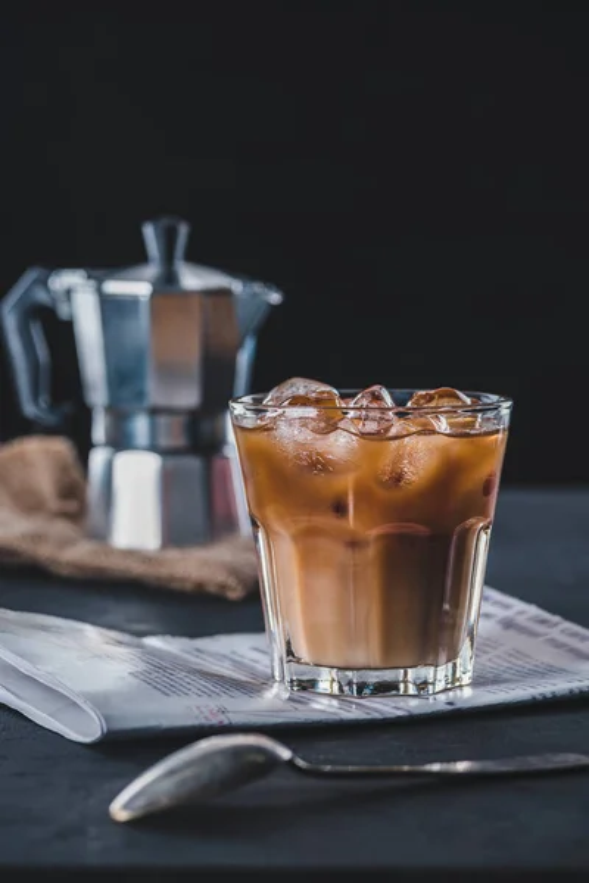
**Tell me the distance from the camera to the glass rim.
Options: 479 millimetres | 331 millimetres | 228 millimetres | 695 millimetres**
695 millimetres

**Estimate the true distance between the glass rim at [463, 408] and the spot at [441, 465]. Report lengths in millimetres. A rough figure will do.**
19 millimetres

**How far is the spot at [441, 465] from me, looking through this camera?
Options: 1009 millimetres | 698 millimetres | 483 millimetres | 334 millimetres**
698 millimetres

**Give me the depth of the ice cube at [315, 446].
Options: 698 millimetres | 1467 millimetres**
698 millimetres

